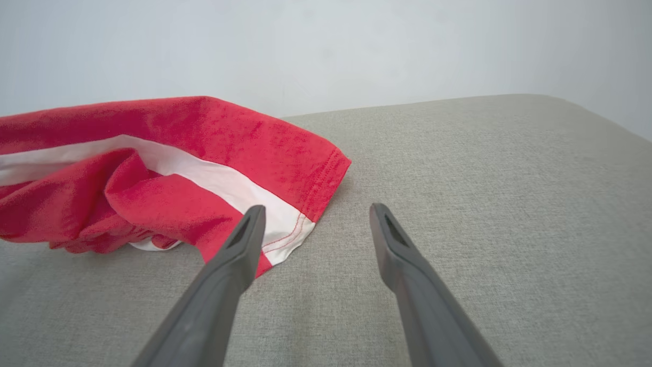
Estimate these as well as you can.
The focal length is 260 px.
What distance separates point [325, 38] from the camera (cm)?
roughly 55.6 centimetres
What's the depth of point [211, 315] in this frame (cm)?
roughly 6.2 centimetres
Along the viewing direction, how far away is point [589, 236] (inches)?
roughly 6.7 inches
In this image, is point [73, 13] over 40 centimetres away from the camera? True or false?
true
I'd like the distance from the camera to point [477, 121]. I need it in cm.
roughly 33.3 centimetres
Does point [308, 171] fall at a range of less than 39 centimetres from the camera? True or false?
true
